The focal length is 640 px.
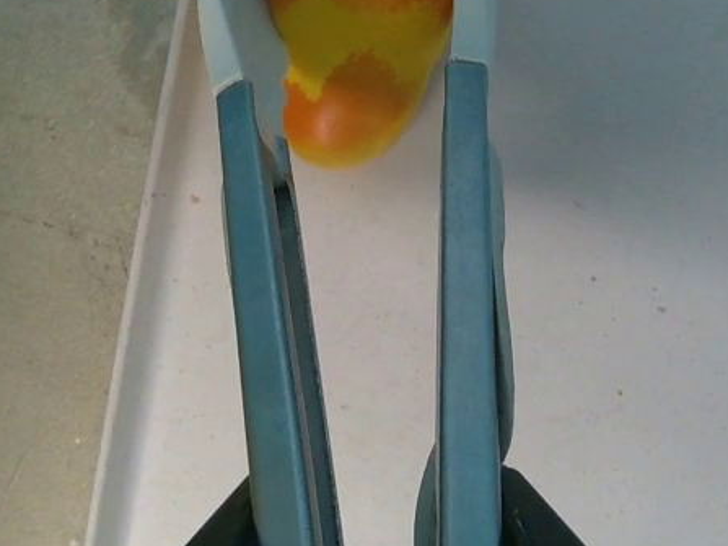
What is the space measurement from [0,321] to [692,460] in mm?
208

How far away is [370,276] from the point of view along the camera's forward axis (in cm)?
18.2

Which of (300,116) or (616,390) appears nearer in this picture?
(300,116)

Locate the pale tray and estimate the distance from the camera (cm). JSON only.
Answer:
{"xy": [668, 305], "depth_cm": 17.4}

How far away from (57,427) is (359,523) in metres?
0.10

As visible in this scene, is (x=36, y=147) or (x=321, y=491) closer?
(x=321, y=491)

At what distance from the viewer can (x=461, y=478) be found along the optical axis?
0.07m

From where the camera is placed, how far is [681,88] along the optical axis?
17.4cm

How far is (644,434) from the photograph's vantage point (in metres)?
0.17

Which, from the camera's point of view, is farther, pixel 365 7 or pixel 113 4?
pixel 113 4

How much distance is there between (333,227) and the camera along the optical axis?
0.18m

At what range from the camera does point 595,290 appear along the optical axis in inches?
6.93

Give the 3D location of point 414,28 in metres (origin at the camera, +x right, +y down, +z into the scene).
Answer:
(0.011, -0.053, 0.139)

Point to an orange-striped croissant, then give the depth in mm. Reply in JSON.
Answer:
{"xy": [350, 12], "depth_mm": 138}

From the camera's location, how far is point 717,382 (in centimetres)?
17.3

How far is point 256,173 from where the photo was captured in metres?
0.09

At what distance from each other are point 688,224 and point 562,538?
131 millimetres

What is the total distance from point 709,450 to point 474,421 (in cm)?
13.1

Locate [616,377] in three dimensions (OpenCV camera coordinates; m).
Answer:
(0.070, 0.029, 0.175)
